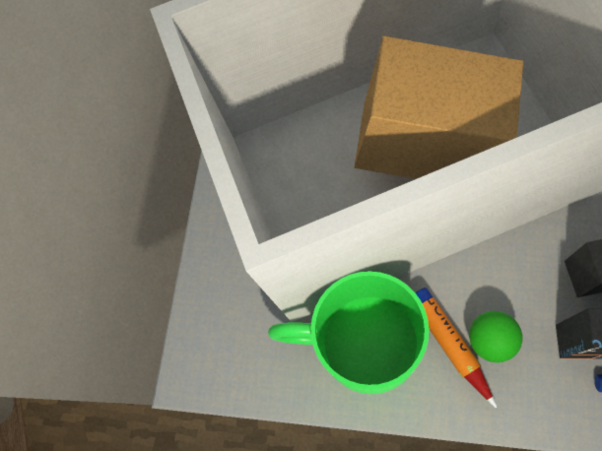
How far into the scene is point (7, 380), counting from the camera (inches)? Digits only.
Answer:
25.7
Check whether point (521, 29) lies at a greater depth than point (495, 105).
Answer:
yes
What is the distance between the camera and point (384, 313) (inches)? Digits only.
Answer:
17.5
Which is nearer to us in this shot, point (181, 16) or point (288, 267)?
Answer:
point (288, 267)
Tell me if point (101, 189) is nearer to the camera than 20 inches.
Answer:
no
